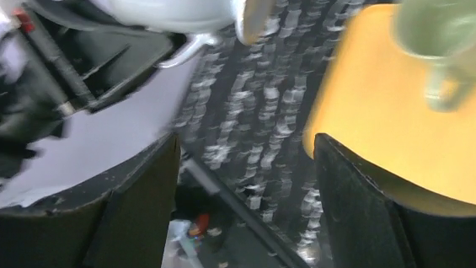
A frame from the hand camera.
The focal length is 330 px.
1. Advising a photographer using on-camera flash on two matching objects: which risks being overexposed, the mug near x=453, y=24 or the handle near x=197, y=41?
The handle
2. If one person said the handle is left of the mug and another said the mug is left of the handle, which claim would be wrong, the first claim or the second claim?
The second claim
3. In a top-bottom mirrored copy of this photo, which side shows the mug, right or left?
Right
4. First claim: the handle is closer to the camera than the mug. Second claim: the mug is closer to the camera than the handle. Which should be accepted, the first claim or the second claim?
The first claim
